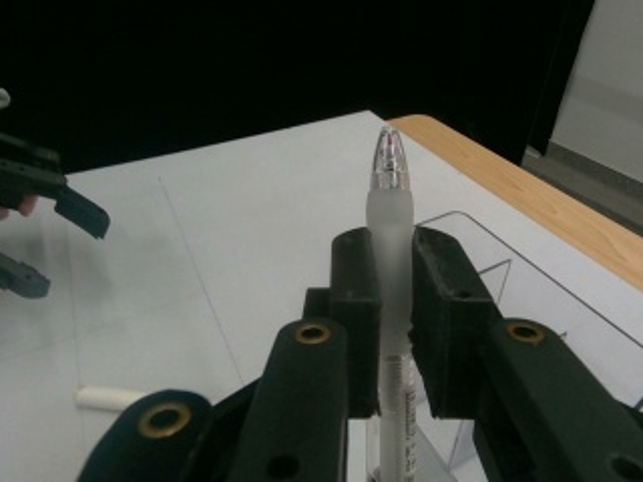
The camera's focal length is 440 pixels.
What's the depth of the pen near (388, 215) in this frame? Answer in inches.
It's 3.6 inches away.
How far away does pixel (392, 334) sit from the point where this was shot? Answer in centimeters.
9.2 centimeters.
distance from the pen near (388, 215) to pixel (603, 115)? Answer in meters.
About 1.848 meters.
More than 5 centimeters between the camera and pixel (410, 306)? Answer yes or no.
Yes.
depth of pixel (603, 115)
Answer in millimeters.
Somewhere near 1546 millimeters.
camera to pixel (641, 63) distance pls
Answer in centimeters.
I'd say 137.9 centimeters.
